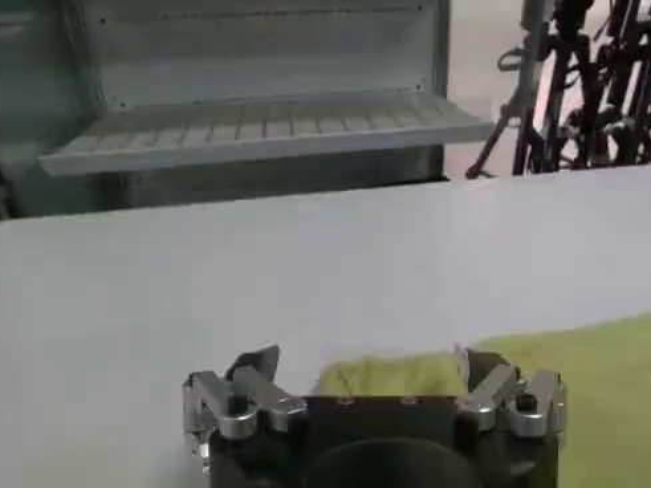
[request] Given point 525,194 and point 157,65, return the one closer to the camera.
[reply] point 525,194
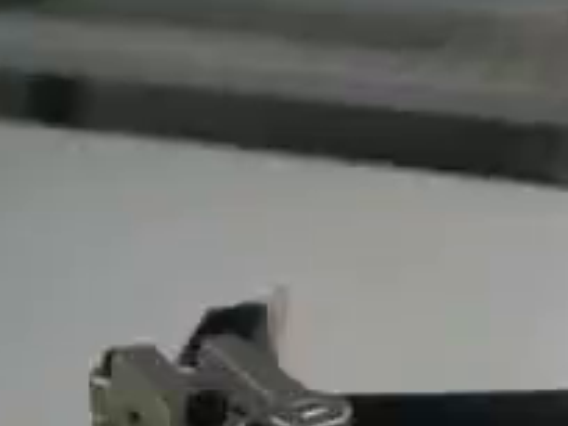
[request] Given point 62,310 and point 62,23, return the one closer to the camera.
[reply] point 62,310
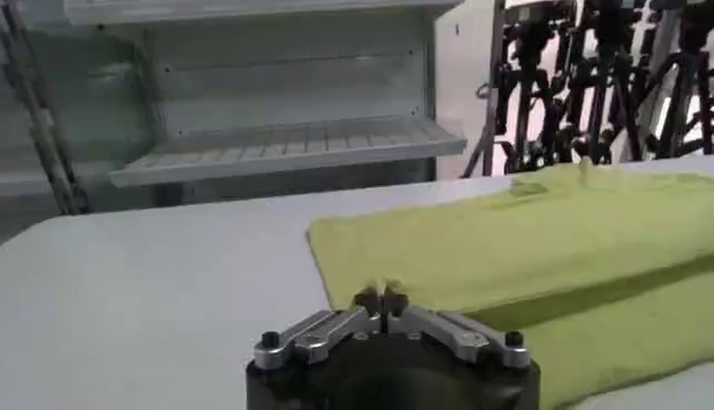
[request] Given point 87,101 and point 659,114, return the one closer to the camera.
[reply] point 87,101
